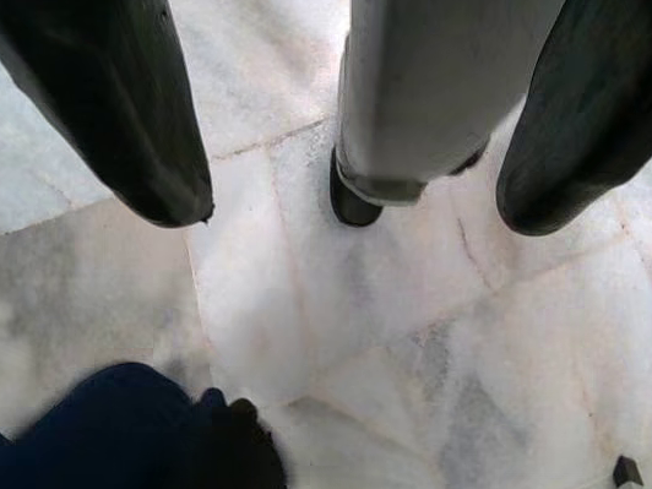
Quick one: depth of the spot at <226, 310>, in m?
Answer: about 0.592 meters
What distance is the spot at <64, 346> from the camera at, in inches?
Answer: about 23.2 inches
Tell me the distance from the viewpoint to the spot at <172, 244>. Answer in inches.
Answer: about 23.6 inches
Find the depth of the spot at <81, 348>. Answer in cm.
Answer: about 58.9 centimeters
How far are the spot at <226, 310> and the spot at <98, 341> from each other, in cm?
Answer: about 15.5 centimeters
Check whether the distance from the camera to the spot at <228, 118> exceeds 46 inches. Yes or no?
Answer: no
